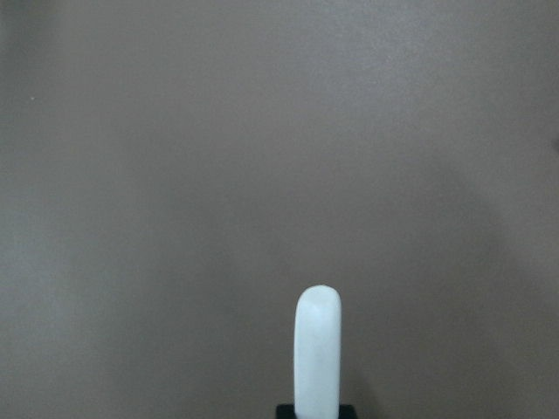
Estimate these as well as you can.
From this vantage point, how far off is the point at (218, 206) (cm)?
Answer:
Approximately 26.0 centimetres.
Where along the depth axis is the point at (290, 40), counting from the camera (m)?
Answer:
The depth is 0.265 metres.
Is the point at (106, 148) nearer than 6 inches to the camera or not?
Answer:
no
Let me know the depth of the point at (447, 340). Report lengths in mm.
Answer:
That's 200 millimetres.
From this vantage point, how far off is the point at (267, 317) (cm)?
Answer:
23.5 centimetres or so.
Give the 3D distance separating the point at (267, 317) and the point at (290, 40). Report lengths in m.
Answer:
Roughly 0.177 metres.
